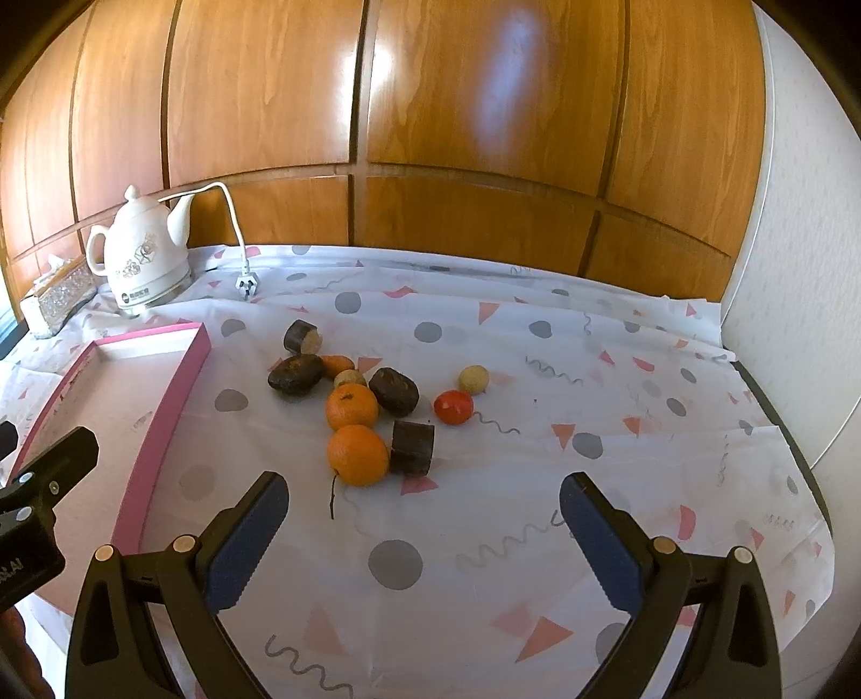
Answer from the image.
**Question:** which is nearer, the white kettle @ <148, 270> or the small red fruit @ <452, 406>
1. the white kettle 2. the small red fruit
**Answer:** 2.

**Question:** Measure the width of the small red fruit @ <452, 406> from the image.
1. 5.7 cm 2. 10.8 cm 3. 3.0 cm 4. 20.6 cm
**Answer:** 3.

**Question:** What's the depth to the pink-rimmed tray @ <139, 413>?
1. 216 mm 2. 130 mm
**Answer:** 1.

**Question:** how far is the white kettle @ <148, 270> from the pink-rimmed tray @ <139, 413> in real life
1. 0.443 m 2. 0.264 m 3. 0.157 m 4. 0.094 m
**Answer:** 2.

